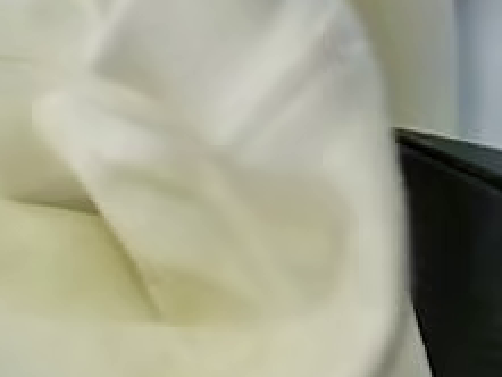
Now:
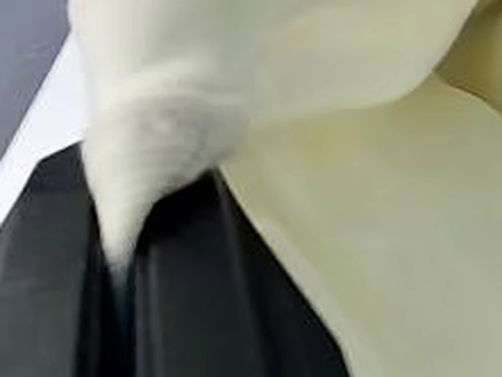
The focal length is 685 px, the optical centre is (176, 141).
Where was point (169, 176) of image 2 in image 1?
moved
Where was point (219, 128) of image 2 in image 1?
moved
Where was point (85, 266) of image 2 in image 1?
on the gripper
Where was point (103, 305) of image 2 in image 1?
on the gripper
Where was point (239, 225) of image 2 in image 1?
on the gripper
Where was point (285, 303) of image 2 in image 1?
on the gripper
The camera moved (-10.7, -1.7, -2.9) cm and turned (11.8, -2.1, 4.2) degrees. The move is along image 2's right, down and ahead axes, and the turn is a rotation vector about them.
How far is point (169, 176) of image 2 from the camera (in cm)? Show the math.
Same point in image 1: it moved, so can't triangulate
Depth ≈ 6.9 cm
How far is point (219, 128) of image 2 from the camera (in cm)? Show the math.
Same point in image 1: it moved, so can't triangulate
Depth ≈ 7.1 cm
